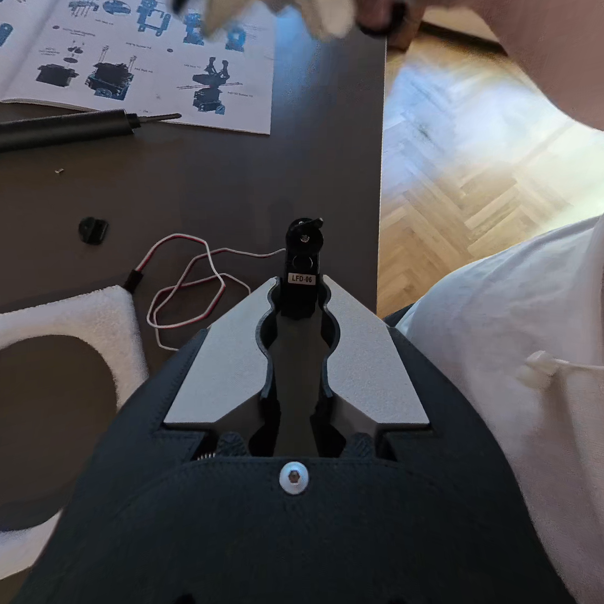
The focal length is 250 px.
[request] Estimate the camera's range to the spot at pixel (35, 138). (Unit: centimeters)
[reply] The camera is 18.3 cm from the spot at pixel (35, 138).
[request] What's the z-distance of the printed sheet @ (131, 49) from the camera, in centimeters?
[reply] Around 23.6 cm.
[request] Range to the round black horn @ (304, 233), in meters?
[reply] It's 0.141 m away.
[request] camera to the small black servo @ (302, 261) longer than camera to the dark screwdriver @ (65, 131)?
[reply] no
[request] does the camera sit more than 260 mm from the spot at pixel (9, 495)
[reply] no
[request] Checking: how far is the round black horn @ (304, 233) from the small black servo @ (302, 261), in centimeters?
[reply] They're about 1.5 cm apart.
